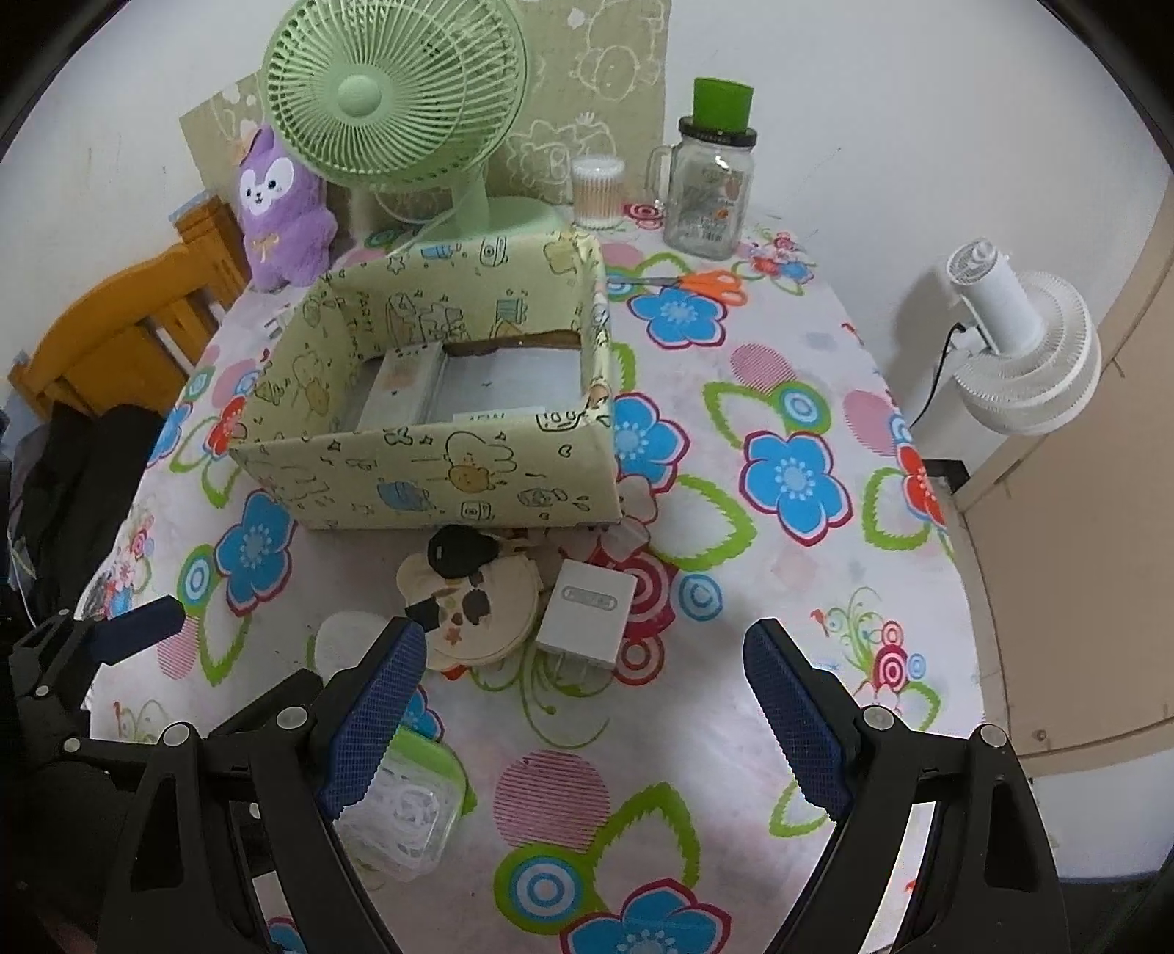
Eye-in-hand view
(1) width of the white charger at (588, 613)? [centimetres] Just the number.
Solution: 3.9
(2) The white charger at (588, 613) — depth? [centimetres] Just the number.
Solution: 21.1
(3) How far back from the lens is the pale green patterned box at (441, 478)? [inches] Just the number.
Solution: 7.8
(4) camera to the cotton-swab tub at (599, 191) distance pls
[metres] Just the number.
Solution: 0.386
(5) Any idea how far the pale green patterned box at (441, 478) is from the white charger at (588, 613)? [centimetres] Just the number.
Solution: 9.4
